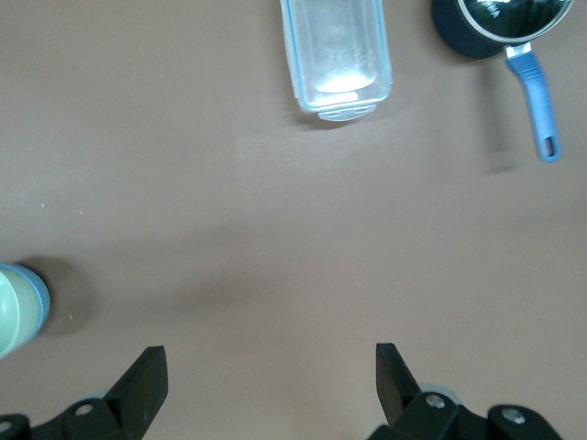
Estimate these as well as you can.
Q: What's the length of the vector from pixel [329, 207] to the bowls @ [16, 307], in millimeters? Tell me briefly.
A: About 473 millimeters, straight-line.
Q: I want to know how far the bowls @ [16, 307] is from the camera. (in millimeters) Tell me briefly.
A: I'd say 484 millimeters.
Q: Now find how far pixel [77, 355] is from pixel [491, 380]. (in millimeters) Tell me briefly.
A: About 728 millimeters.
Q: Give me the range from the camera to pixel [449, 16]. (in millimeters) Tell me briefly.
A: Somewhere near 509 millimeters.
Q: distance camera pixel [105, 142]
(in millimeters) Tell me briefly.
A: 552 millimeters from the camera.
